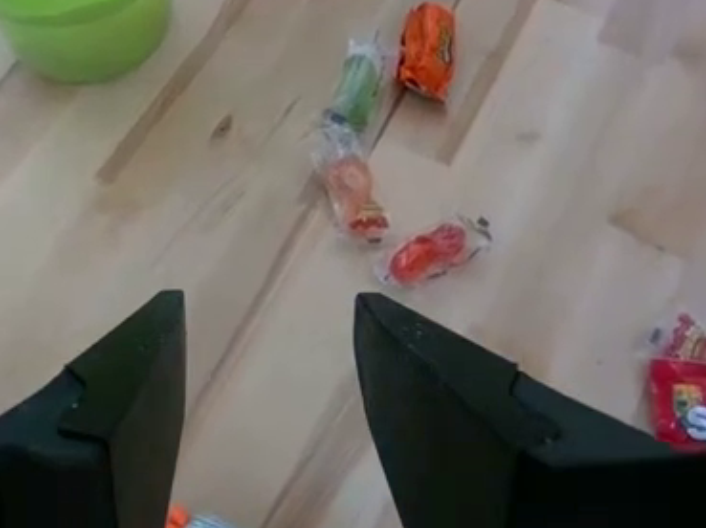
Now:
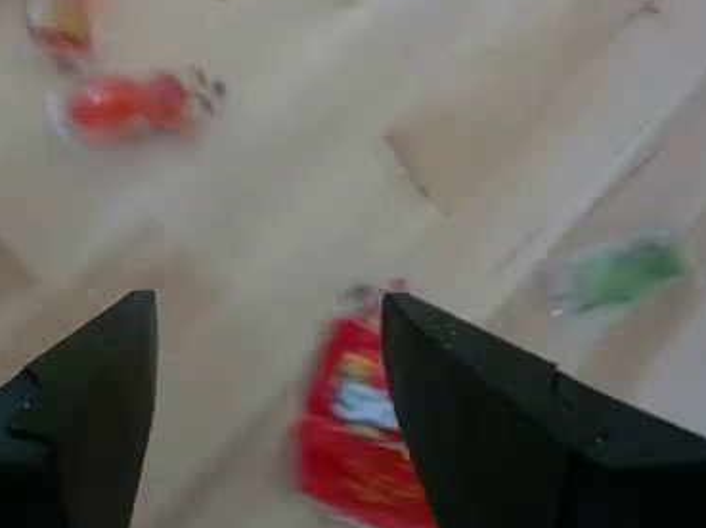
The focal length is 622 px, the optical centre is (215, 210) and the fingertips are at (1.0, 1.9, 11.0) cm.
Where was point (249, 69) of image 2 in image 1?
[490, 204]
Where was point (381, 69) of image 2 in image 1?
[581, 175]
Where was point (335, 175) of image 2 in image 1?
[589, 256]
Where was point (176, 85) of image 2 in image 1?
[457, 228]
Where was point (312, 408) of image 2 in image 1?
[660, 435]
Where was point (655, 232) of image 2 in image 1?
out of view
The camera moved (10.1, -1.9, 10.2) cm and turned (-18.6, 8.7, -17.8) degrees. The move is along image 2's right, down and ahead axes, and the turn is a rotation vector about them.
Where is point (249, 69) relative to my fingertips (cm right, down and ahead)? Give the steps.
Match in image 1: (490, 204)
Lens distortion: small
Corrected for the turn = (490, 204) rotated by (18.6, -8.7, 17.8) degrees = (412, 74)
Disparity in x = 412 - 249 = 163 px
Pixels from centre = 412 - 215 = 197 px
Depth = (focal length * move right - pixels from centre * move ahead) / disparity = (622 * 10.1 - 197 * 10.2) / 163 = (6282.2 - 2009.4) / 163 = 4272.8 / 163 = 26.2 cm
Right of the camera = (x - centre x) * depth / focal length = (249 - 215) * 26.2 / 622 = 1.4 cm
Down from the camera = (y - centre y) * depth / focal length = (69 - 210) * 26.2 / 622 = -5.9 cm
From the fingertips = (right, down, depth) - fingertips = (1.4, -5.9, 26.2) - (1.0, 1.9, 11.0) = (0.4, -7.8, 15.2) cm
Would the fingertips close on that exact spot? no
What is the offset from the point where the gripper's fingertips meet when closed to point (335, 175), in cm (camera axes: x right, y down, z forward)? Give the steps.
Match in image 1: (589, 256)
Lens distortion: small
Corrected for the turn = (589, 256) rotated by (18.6, -8.7, 17.8) degrees = (472, 150)
Disparity in x = 472 - 335 = 137 px
Pixels from centre = 472 - 215 = 257 px
Depth = (focal length * move right - pixels from centre * move ahead) / disparity = (622 * 10.1 - 257 * 10.2) / 137 = (6282.2 - 2621.4) / 137 = 3660.8 / 137 = 26.7 cm
Right of the camera = (x - centre x) * depth / focal length = (335 - 215) * 26.7 / 622 = 5.2 cm
Down from the camera = (y - centre y) * depth / focal length = (175 - 210) * 26.7 / 622 = -1.5 cm
From the fingertips = (right, down, depth) - fingertips = (5.2, -1.5, 26.7) - (1.0, 1.9, 11.0) = (4.2, -3.4, 15.7) cm
Would the fingertips close on that exact spot? no
